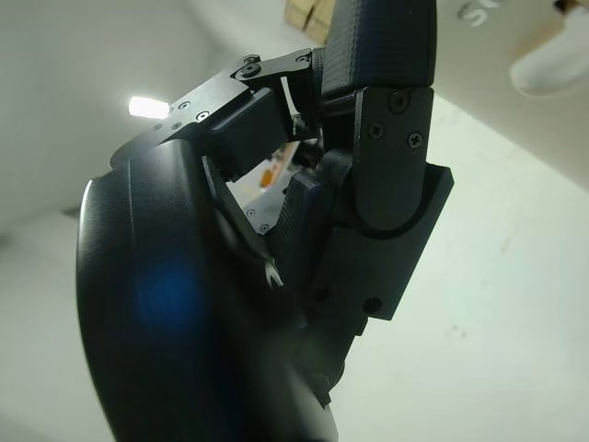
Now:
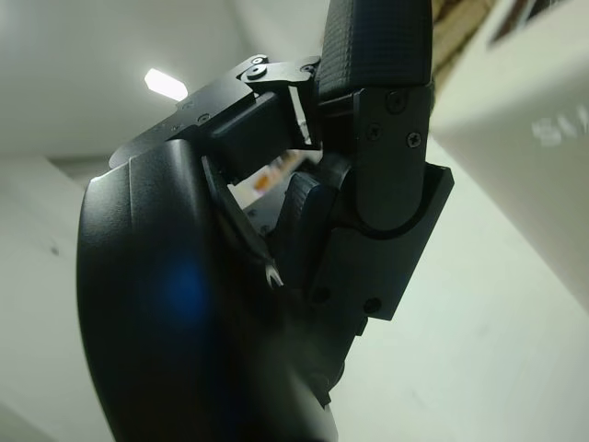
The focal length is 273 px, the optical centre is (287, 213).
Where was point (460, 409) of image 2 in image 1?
[491, 325]
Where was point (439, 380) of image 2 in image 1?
[466, 305]
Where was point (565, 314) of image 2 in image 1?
[572, 206]
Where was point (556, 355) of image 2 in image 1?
[571, 248]
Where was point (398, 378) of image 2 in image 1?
[428, 315]
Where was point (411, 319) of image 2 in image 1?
[429, 257]
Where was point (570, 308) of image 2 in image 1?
[575, 199]
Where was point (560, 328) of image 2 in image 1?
[569, 221]
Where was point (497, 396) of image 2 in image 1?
[523, 302]
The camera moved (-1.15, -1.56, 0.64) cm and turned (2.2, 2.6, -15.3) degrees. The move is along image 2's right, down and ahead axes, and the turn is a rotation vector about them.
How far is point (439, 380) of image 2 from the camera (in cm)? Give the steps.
In image 1: (466, 305)
Lens distortion: small
Corrected for the turn = (466, 305) rotated by (-2.2, -2.6, 15.3) degrees = (420, 356)
Parallax in y = 356 - 380 = -24 px
Pixels from centre = 356 - 213 = 143 px
Depth = (focal length * move down - pixels from centre * move ahead) / parallax = (273 * (-1.56) - 143 * 0.64) / (-24) = (-425.88 - 91.52) / (-24) = -517.4 / (-24) = 21.6 cm
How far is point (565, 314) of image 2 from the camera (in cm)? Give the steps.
In image 1: (572, 206)
Lens distortion: too large to triangulate
Depth: about 17.3 cm
